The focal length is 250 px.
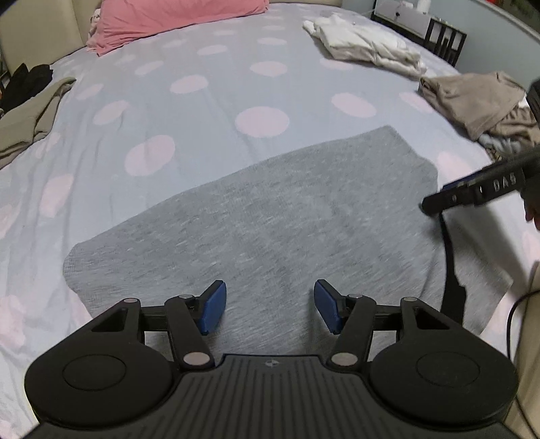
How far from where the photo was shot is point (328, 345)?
0.503 ft

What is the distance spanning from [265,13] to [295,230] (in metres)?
0.99

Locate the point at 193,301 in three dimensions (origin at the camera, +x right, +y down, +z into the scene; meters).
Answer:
(-0.036, 0.034, 0.107)

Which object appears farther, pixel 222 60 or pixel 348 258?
pixel 222 60

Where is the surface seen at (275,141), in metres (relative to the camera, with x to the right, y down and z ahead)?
(0.005, -0.099, 0.283)

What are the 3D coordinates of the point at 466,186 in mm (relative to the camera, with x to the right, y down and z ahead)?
(161, -32, 159)

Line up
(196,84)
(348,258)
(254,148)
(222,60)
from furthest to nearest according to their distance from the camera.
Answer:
(222,60) > (196,84) > (254,148) > (348,258)

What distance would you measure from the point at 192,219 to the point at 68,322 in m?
0.16

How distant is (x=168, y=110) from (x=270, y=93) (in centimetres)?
15.6

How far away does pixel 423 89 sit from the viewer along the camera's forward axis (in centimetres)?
36.3

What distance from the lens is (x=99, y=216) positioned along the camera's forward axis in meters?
0.22

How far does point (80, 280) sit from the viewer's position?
0.16 metres

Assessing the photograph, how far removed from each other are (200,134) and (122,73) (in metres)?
0.37

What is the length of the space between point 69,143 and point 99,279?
292 mm

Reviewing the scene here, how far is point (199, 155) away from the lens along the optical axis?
271 mm

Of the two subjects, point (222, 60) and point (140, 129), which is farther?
point (222, 60)

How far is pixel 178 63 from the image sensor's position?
42.3 centimetres

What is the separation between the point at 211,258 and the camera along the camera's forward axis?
0.595 ft

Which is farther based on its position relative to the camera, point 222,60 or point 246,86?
point 222,60

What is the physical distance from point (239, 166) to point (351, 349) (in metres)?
0.23

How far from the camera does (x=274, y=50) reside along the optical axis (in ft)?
1.49

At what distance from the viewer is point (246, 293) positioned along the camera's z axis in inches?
6.73

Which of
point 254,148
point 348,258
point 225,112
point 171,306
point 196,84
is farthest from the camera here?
point 196,84
